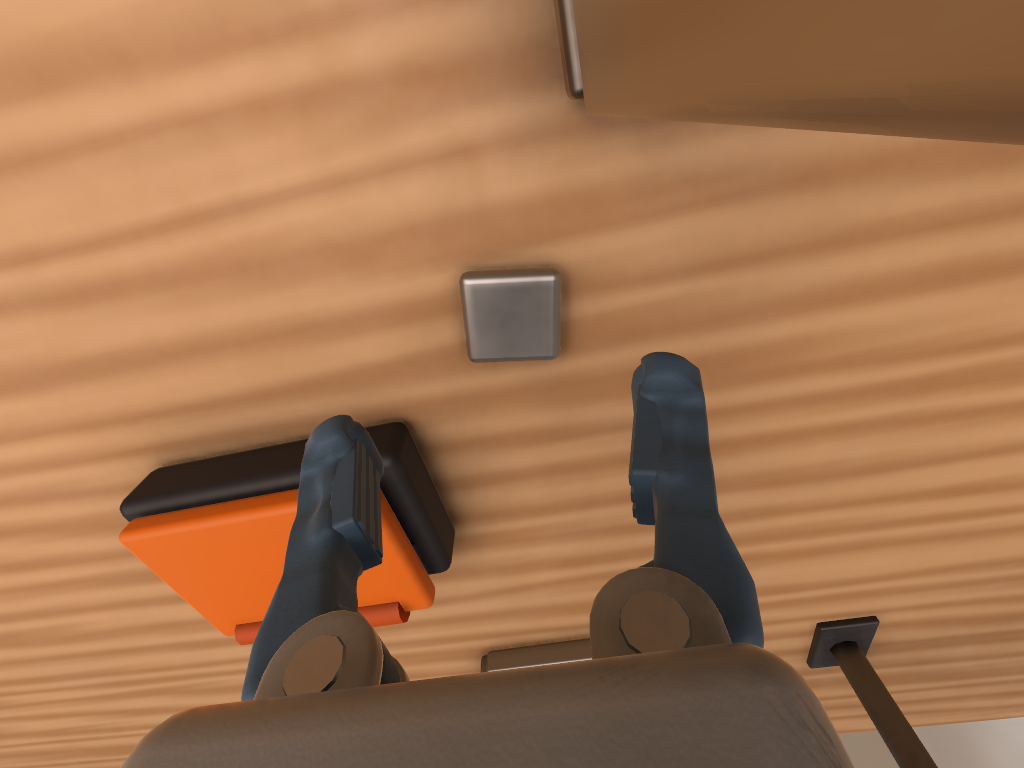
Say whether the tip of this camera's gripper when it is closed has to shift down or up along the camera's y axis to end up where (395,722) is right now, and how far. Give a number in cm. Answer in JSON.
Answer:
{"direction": "down", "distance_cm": 2.4}

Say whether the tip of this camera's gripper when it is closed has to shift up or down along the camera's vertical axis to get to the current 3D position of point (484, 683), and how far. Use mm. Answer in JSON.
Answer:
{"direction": "down", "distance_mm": 22}

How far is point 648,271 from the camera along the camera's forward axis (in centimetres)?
17.1

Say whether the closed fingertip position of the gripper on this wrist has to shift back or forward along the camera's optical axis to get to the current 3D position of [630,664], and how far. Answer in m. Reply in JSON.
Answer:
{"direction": "back", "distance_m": 0.080}

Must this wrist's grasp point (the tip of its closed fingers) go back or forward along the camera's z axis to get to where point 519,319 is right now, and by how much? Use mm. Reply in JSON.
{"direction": "forward", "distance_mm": 50}

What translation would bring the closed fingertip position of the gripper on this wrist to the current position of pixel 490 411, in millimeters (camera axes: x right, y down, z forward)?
(-7, 4, 85)

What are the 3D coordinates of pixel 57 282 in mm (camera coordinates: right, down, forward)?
(-181, -40, 172)

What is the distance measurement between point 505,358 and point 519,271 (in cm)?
3.7

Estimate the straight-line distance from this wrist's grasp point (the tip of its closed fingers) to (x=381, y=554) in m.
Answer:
0.047

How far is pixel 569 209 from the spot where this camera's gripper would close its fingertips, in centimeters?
8.5

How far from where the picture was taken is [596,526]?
25.2 cm

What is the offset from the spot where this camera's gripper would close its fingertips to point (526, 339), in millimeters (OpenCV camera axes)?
(9, -27, 55)

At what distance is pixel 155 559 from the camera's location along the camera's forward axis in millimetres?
196

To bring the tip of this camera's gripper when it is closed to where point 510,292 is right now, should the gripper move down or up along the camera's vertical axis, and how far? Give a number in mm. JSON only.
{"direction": "up", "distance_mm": 44}

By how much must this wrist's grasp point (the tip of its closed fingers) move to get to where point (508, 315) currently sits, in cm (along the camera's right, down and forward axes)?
(0.2, -3.6, 4.9)

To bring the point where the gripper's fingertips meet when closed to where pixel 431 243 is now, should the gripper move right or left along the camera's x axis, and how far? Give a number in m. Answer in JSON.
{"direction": "left", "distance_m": 0.027}

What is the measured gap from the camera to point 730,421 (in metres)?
0.212

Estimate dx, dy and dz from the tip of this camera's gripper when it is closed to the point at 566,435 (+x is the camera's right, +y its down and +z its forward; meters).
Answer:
(0.031, 0.017, 0.093)

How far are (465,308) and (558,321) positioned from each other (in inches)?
1.49

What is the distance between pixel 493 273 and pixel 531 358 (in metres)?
0.039
